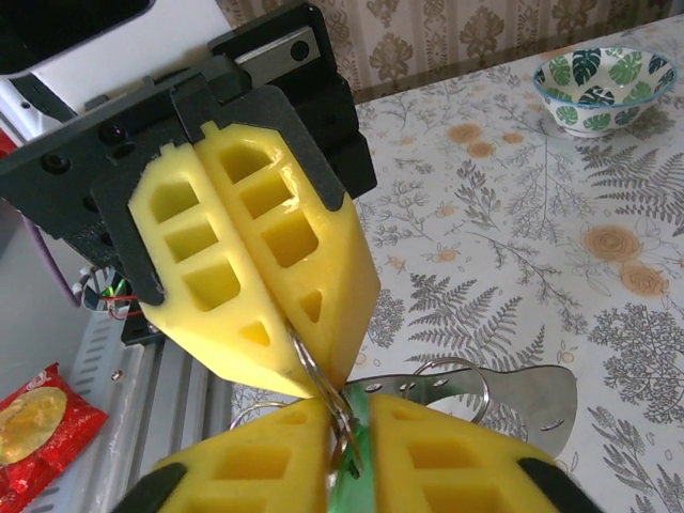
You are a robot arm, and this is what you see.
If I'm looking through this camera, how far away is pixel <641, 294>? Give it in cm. The depth is 29.9cm.
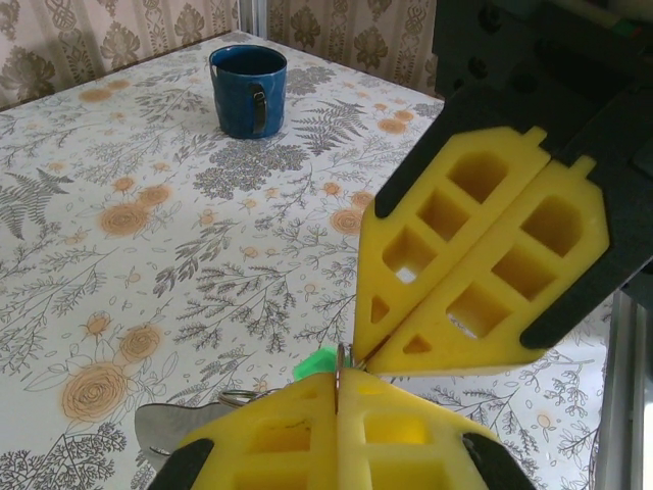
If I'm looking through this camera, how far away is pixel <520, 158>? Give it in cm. The depth is 8.5cm.
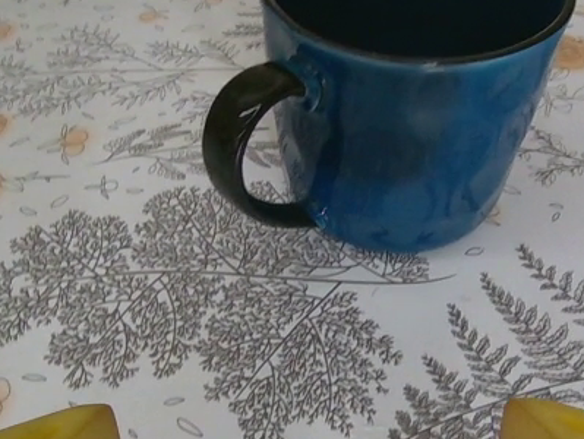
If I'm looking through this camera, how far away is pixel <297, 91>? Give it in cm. The depth is 14.5cm.
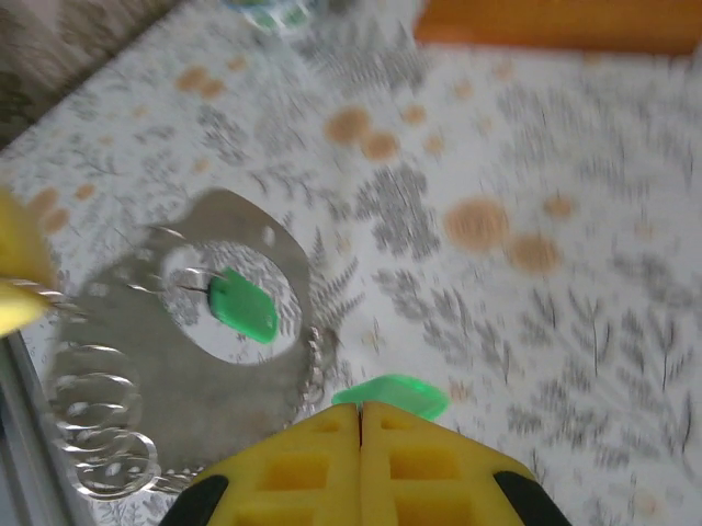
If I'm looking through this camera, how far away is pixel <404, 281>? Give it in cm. The depth is 28.4cm.
